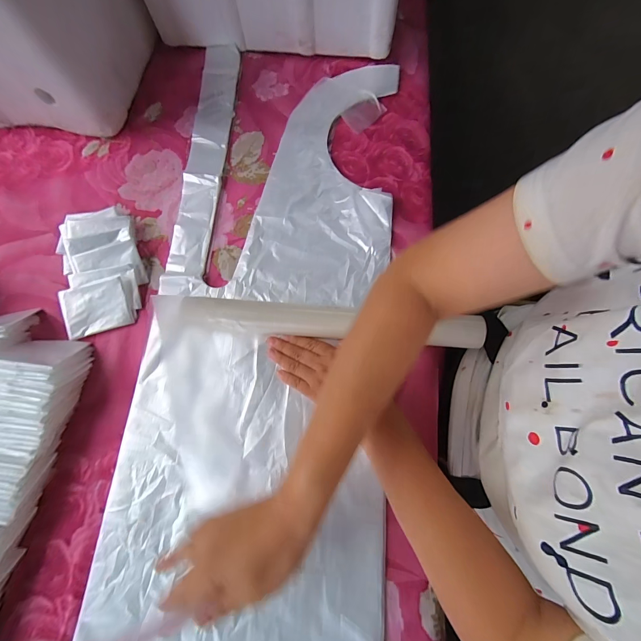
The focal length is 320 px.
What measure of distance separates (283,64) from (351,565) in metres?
0.722

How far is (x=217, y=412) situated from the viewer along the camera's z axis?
14.84 inches

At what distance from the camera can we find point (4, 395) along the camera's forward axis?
13.68 inches

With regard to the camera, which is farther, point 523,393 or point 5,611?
point 5,611

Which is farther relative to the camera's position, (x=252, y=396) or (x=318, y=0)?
(x=318, y=0)

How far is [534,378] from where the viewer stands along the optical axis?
0.758 ft

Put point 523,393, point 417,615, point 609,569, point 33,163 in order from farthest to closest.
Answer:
point 33,163 > point 417,615 > point 523,393 > point 609,569

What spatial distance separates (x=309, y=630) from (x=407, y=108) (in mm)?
693

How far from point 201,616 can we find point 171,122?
622 millimetres

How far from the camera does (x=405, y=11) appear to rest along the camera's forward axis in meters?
0.554

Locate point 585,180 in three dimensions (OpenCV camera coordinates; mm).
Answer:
(146, -78, 175)

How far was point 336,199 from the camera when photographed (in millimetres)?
453

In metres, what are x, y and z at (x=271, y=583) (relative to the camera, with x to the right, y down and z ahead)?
(-0.035, 0.189, 0.227)

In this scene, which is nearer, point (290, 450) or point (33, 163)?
point (290, 450)

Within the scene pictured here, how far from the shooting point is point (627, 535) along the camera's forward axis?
17.0 centimetres

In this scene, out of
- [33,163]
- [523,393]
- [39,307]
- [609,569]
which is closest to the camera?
[609,569]

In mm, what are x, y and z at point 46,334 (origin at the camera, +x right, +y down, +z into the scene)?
(-360, 18, 417)

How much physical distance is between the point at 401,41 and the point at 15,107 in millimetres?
608

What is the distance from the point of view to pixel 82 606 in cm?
32.7

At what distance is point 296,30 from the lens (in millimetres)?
496

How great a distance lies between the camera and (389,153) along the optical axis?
18.97 inches

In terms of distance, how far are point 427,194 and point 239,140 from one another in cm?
30.0

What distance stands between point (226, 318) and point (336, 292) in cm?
14.3
